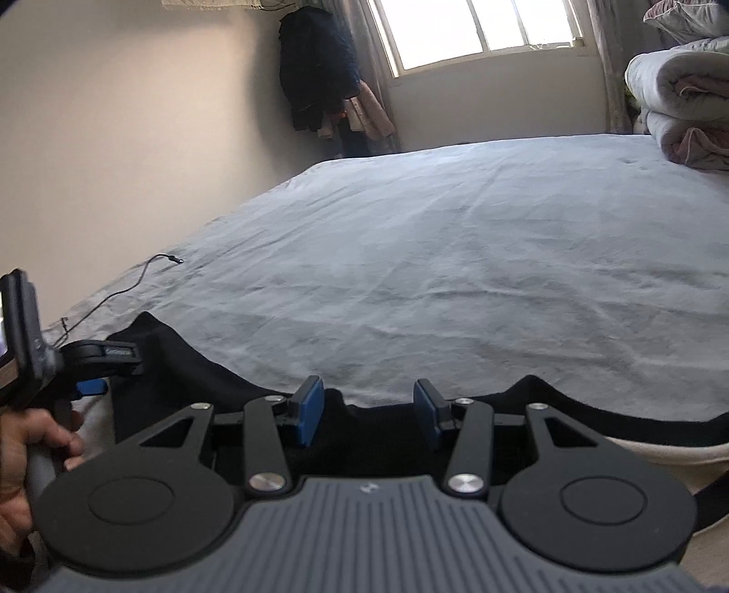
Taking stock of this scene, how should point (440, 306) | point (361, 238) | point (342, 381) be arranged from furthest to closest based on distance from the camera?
point (361, 238), point (440, 306), point (342, 381)

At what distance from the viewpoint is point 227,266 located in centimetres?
51.9

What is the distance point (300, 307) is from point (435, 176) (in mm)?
526

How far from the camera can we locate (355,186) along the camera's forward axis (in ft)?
2.77

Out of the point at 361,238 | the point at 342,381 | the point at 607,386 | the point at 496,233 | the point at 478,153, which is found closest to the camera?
the point at 607,386

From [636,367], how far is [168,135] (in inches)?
78.04

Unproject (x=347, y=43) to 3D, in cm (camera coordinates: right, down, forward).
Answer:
(-12.5, -171.1, 175.8)

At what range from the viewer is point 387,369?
21.2cm

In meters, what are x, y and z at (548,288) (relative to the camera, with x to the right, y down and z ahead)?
(0.140, -0.012, 0.233)

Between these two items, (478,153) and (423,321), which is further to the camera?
(478,153)

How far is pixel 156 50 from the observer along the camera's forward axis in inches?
47.72

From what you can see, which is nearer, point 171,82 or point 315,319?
point 315,319

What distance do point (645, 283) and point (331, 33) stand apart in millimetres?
2349

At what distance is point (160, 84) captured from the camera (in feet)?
4.27

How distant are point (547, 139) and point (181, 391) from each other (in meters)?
1.12

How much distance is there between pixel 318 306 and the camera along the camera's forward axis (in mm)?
312

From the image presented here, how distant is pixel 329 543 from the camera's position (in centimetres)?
4.2

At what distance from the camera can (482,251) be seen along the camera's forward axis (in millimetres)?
318

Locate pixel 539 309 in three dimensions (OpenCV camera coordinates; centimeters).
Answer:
(12.1, 0.4, 21.6)

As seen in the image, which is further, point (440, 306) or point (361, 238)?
point (361, 238)

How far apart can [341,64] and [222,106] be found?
78.6 centimetres

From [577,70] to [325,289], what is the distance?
2.10 m

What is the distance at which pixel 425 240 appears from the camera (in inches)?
15.14
